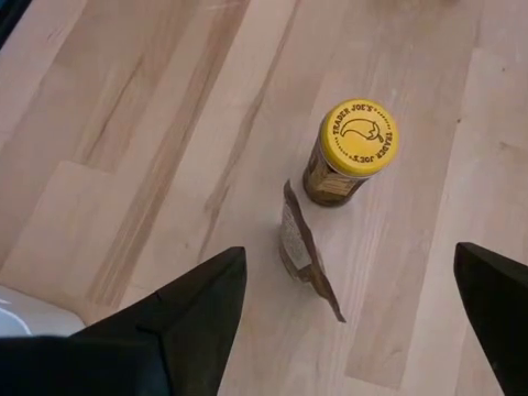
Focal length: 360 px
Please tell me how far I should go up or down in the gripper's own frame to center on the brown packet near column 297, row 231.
3.3 centimeters down.
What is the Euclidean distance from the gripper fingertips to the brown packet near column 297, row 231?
Roughly 9.7 centimeters.
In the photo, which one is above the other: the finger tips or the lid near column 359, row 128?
The lid near column 359, row 128.
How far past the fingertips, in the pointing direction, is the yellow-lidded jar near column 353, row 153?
Roughly 11.7 centimeters.
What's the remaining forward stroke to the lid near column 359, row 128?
Roughly 12.6 centimeters.
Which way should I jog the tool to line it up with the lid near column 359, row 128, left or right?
Right.
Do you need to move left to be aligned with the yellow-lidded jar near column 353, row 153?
No.
